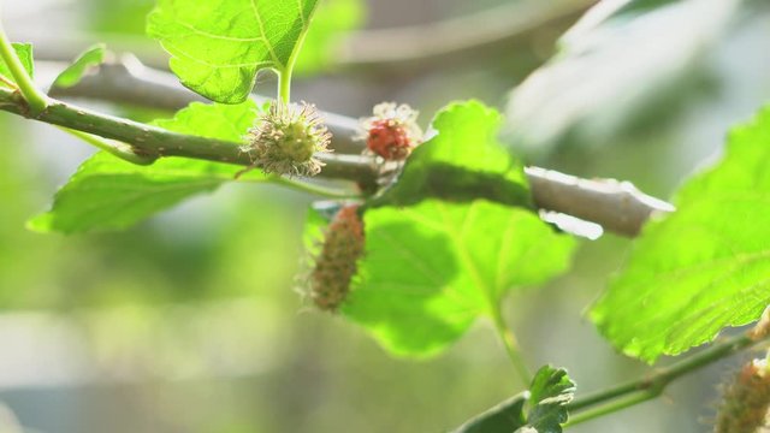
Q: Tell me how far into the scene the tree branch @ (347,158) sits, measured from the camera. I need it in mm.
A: 344 mm
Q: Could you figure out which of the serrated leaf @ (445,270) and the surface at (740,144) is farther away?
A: The serrated leaf @ (445,270)
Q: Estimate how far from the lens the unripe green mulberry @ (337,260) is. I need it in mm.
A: 359 mm
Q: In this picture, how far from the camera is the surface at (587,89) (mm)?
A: 326 mm
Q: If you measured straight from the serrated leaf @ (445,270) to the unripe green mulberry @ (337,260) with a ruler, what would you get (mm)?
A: 42 mm
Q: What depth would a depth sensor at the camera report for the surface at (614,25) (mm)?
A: 337 mm
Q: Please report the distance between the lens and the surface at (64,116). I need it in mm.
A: 308 mm
